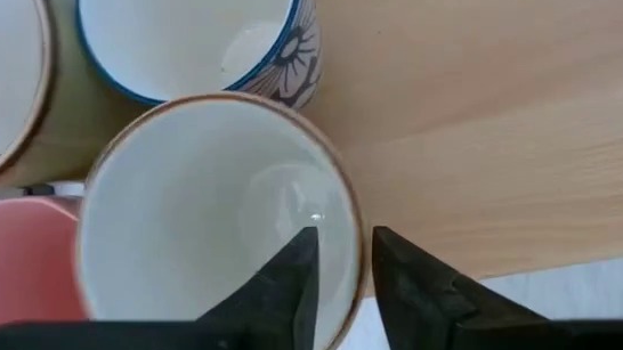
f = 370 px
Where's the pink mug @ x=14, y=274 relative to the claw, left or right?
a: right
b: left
b: left
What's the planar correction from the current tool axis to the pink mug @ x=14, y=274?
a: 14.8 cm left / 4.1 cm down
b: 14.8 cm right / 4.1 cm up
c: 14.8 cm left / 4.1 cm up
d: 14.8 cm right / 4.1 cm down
a: 14.8 cm left / 4.1 cm down
